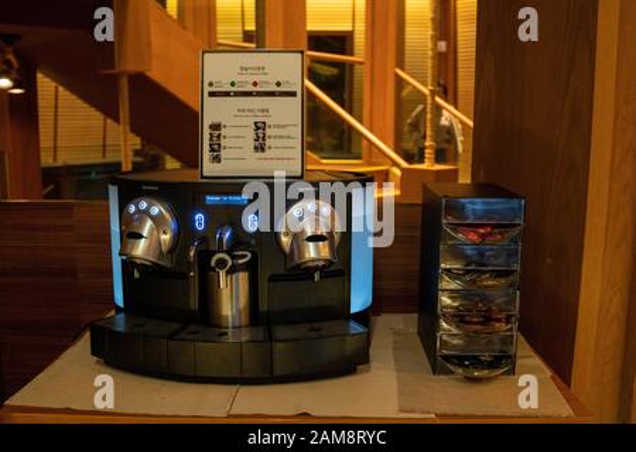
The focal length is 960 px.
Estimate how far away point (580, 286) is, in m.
2.078
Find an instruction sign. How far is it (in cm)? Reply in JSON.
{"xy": [252, 113], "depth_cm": 211.5}
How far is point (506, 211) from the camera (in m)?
2.003
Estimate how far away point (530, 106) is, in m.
2.298
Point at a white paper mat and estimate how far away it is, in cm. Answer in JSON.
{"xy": [332, 396], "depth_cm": 196.4}
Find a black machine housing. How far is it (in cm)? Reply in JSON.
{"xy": [184, 274], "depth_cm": 207.9}
